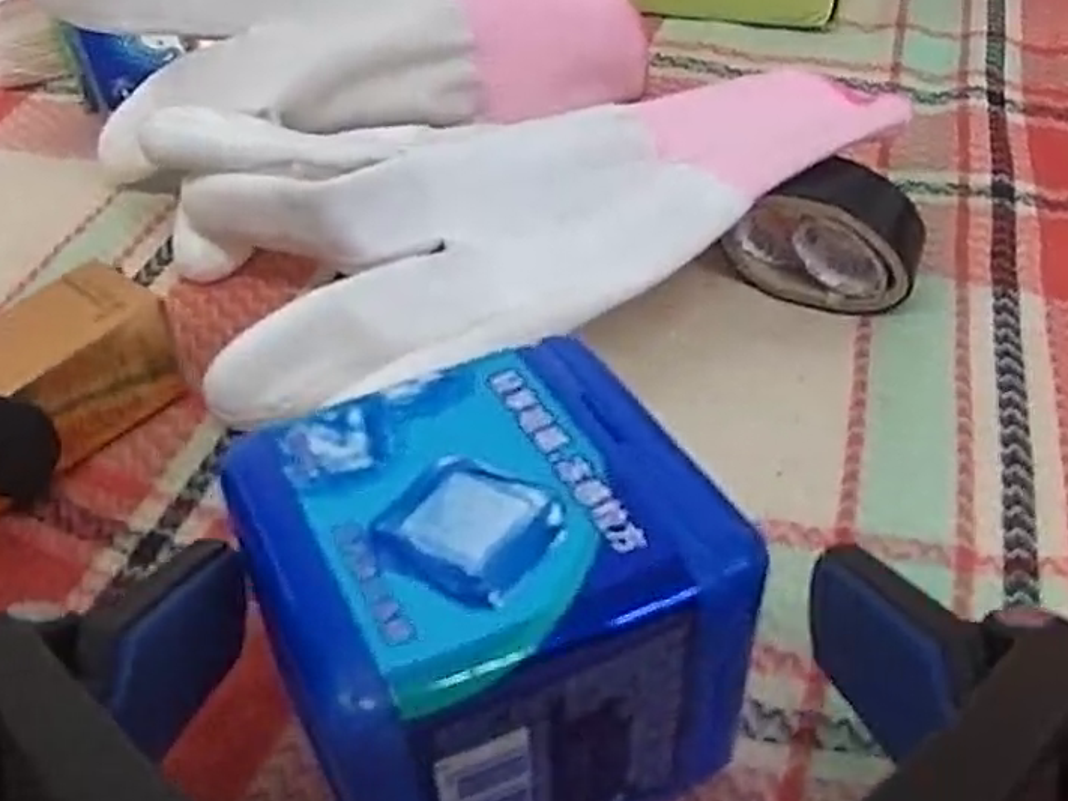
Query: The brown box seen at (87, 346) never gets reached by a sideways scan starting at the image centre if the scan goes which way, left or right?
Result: Right
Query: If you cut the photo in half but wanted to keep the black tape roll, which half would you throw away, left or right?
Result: Left
